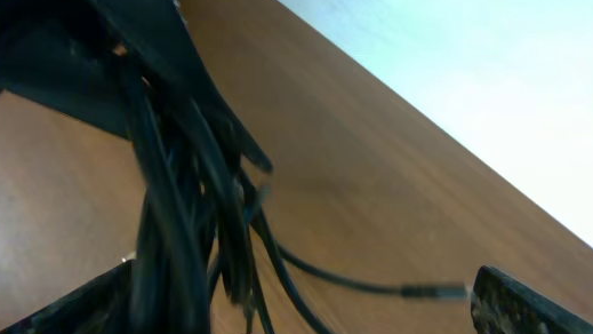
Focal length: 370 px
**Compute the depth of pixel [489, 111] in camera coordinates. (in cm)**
around 57 centimeters

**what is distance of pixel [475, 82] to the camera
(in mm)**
around 571 millimeters

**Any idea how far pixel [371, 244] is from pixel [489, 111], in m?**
around 0.29 meters

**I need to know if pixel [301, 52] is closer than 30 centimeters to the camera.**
no

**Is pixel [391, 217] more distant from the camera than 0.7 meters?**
no

